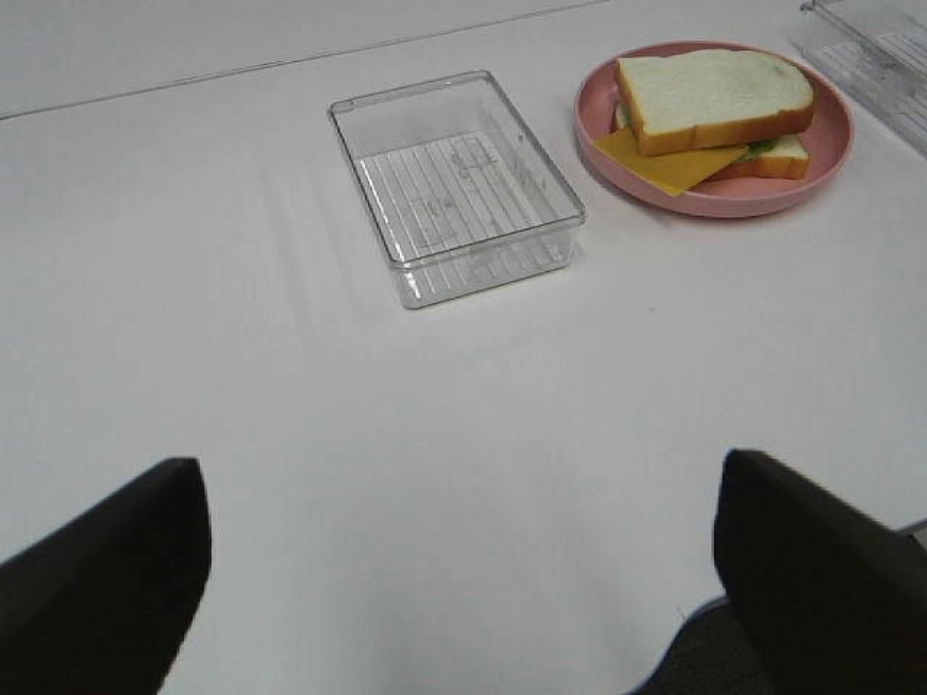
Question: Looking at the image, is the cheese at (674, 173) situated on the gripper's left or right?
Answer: The cheese at (674, 173)? right.

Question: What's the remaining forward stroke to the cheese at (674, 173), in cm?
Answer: The cheese at (674, 173) is 41.6 centimeters ahead.

